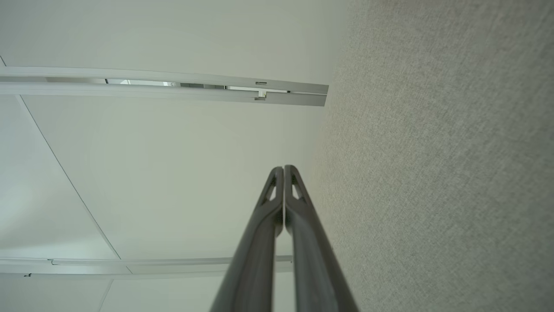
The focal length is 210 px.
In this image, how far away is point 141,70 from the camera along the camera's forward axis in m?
0.64

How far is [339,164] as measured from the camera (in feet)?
1.01

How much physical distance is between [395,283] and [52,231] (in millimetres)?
1420

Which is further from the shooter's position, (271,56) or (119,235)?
(119,235)

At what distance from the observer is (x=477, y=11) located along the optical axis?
0.12m

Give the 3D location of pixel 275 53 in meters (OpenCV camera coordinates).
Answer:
(-0.002, -0.306, 0.643)

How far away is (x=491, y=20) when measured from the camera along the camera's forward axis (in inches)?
4.50

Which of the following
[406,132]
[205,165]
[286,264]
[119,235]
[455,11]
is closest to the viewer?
[455,11]

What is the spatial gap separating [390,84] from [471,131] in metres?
0.09

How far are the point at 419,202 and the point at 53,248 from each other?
1589 millimetres

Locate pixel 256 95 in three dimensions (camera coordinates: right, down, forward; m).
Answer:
(-0.064, -0.198, 0.713)

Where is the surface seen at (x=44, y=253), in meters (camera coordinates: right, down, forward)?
(-1.215, 0.517, 1.050)

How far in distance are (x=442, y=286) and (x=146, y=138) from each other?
33.48 inches

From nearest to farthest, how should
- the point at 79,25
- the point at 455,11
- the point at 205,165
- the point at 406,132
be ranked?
the point at 455,11 < the point at 406,132 < the point at 79,25 < the point at 205,165

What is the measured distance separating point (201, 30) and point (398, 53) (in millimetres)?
580

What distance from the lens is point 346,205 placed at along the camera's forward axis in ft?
0.92

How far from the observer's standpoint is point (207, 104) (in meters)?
0.71

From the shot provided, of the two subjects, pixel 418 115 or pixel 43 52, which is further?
pixel 43 52

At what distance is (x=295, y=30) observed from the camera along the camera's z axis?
2.002ft

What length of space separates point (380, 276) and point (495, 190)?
13.8cm

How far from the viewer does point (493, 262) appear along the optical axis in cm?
11.3

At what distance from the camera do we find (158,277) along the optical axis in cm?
113.3

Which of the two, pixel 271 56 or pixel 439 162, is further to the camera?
pixel 271 56
